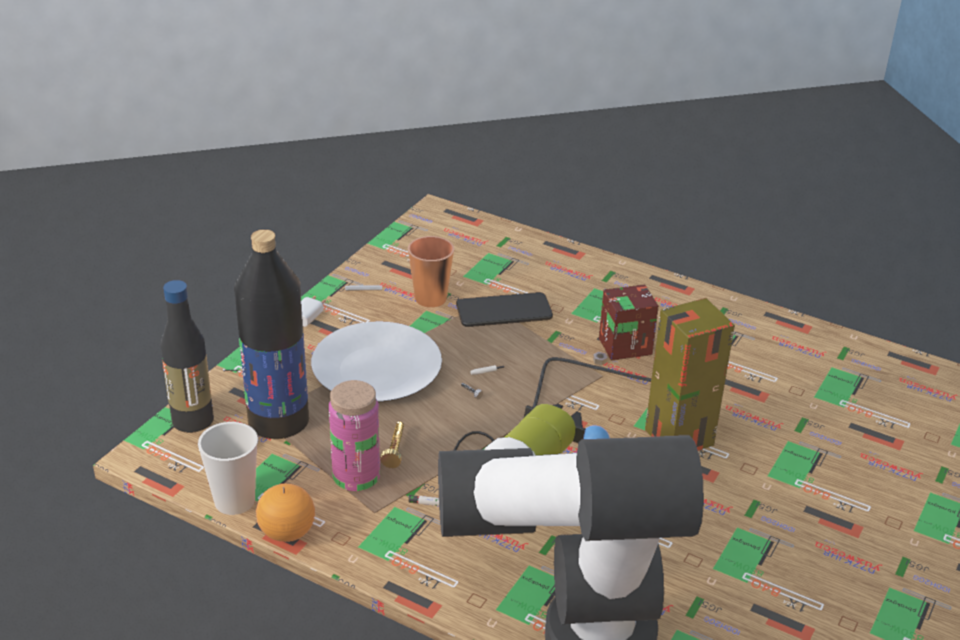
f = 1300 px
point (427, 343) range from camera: 200 centimetres
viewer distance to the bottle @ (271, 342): 174 centimetres
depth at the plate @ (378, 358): 199 centimetres
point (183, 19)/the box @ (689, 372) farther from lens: Point (183, 19)
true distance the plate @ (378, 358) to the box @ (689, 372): 50 centimetres
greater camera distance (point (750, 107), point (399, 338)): Point (750, 107)
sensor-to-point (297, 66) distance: 435 centimetres
